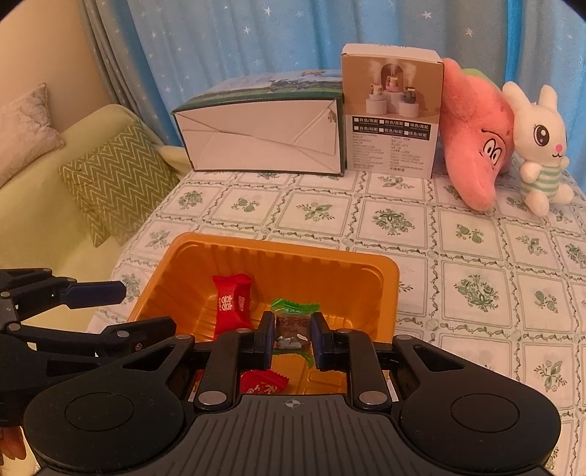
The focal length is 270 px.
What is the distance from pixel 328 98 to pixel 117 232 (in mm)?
935

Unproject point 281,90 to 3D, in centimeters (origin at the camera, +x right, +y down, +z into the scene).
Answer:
(-1.5, -23.5, 34.6)

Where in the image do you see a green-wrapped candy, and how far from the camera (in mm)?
[293, 322], 132 mm

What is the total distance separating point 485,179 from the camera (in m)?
0.280

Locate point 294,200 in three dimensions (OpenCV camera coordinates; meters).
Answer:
(0.003, -0.072, 0.371)

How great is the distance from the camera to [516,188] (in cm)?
32.8

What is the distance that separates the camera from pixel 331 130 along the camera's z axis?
1.117 ft

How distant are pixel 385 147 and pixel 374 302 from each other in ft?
0.819

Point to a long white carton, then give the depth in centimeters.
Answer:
(263, 136), 37.8 centimeters

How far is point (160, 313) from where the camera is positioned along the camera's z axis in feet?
0.759

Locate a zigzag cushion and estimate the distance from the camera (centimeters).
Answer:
[114, 179], 85.1 centimeters

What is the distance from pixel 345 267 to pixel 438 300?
4.37 inches

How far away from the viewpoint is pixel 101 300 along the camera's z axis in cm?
17.0

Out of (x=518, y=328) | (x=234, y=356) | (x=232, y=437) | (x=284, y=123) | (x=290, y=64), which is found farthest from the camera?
(x=290, y=64)

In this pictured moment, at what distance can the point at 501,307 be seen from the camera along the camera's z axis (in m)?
0.219

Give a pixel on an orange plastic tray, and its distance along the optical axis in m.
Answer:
(278,249), 0.233 m

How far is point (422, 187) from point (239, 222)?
0.862 feet

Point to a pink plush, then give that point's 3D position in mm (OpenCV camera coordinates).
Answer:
(476,139), at (255, -158, 292)

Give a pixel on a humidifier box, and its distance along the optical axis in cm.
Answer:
[391, 112], 31.3 cm

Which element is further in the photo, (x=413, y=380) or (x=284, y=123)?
(x=284, y=123)

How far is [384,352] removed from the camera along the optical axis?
85 mm

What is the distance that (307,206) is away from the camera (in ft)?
1.180

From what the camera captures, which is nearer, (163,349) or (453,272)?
(163,349)
